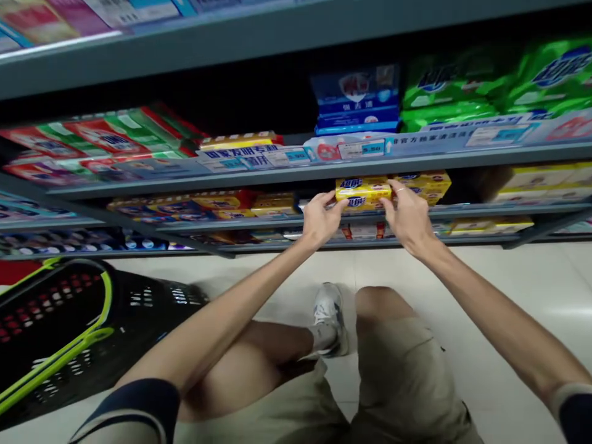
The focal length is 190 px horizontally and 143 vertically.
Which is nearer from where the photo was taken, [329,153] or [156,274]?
[329,153]

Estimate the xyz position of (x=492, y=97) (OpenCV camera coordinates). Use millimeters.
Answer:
(258, -225, 201)

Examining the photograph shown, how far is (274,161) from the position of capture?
0.336 meters

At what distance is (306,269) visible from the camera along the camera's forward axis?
0.779 meters

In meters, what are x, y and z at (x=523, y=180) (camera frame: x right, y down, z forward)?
(0.438, -0.110, 0.279)

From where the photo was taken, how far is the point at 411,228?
27.2 cm

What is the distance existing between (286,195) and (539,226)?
0.799 m

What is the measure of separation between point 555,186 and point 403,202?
356 mm

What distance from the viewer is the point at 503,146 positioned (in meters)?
0.217

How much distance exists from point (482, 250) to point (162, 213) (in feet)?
3.669

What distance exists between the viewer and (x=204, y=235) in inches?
31.56

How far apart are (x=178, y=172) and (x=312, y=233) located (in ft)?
0.944

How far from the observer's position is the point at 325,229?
33.6cm

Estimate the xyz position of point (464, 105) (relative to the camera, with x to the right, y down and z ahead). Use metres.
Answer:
(0.228, -0.214, 0.216)

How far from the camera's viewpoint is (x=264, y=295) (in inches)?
11.08

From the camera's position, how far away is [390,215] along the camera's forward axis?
0.312 meters

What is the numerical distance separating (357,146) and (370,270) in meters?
0.680

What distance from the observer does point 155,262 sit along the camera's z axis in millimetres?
1227

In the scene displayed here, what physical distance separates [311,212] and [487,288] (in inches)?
12.07
